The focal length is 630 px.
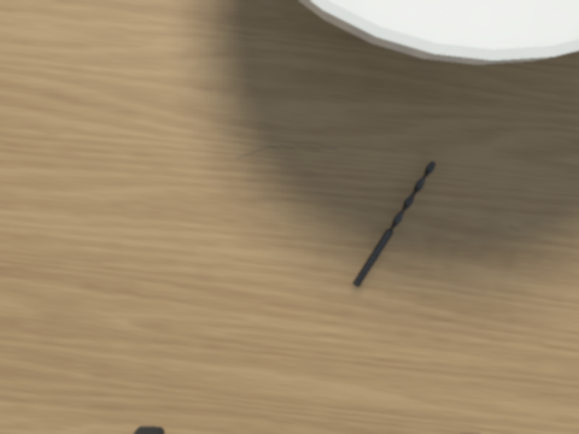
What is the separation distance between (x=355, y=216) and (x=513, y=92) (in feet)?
0.251

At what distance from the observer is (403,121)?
240 mm

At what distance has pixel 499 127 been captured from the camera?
0.241 m

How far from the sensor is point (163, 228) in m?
0.241

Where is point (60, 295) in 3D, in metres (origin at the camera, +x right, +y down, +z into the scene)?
(-0.089, 0.031, 0.242)

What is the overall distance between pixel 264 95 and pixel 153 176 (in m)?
0.053

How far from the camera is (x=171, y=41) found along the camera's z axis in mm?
239

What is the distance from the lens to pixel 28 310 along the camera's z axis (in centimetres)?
24.2

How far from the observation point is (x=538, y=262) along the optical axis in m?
0.243

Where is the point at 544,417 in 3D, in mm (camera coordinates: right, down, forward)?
(99, 78, 245)

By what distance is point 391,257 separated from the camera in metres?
0.242

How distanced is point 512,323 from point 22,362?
0.627 ft

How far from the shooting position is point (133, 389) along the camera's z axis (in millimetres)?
243

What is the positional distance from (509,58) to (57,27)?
166 millimetres

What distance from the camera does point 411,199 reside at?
239mm

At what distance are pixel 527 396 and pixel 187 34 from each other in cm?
19.2

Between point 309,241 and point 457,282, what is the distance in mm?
59

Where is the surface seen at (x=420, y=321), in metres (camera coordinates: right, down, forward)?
(0.051, 0.040, 0.243)
